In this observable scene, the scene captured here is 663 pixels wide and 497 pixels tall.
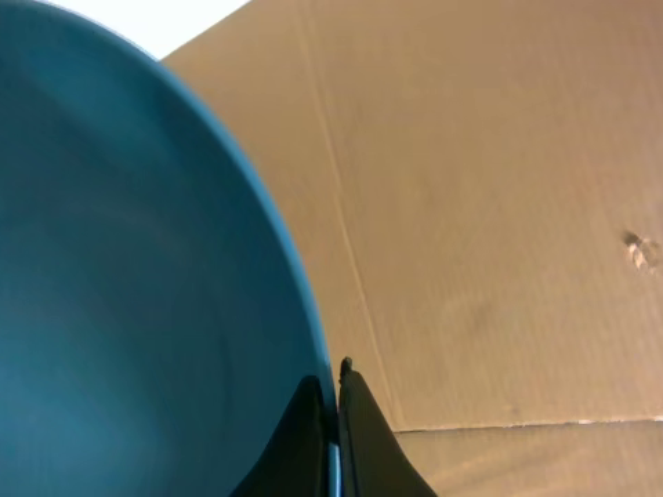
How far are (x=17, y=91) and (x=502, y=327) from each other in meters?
0.314

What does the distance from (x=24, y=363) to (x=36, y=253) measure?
4.0 centimetres

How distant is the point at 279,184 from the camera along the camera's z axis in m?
0.408

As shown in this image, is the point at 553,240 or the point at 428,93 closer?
the point at 553,240

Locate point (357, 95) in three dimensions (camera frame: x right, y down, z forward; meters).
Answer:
(0.021, -0.124, 0.365)

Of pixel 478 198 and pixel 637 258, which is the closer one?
pixel 637 258

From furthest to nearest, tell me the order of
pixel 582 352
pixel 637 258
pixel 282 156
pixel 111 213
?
1. pixel 282 156
2. pixel 582 352
3. pixel 637 258
4. pixel 111 213

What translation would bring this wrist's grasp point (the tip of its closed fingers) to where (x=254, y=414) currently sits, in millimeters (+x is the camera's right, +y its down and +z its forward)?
(-19, 13, 33)

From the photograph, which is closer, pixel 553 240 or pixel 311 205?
pixel 553 240

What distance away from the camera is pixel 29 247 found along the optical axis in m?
0.156

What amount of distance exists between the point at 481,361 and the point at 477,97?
194 mm

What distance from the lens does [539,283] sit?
0.315 meters

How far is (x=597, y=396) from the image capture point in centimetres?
30.6

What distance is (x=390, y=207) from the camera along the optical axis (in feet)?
1.183

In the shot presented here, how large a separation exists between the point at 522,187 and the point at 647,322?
116mm

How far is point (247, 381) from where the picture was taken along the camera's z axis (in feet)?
0.426

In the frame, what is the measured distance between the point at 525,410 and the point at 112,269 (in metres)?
0.302

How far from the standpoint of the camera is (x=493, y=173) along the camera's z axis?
321 mm

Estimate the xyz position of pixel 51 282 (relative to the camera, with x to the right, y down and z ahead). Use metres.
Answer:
(-0.098, 0.012, 0.154)

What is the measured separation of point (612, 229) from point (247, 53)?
0.332 m

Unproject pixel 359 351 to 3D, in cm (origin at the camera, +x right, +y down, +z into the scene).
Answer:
(2.4, 8.8, 38.7)

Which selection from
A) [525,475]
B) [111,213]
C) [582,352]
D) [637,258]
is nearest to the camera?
[111,213]

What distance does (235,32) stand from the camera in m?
0.417

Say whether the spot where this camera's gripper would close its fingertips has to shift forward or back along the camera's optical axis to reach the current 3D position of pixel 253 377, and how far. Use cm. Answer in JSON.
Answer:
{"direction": "forward", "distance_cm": 3.4}

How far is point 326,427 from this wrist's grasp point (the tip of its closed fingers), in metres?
0.017

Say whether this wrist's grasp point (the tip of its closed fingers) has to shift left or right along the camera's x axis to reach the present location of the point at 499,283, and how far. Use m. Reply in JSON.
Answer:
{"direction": "right", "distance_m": 0.124}

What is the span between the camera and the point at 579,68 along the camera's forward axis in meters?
0.290
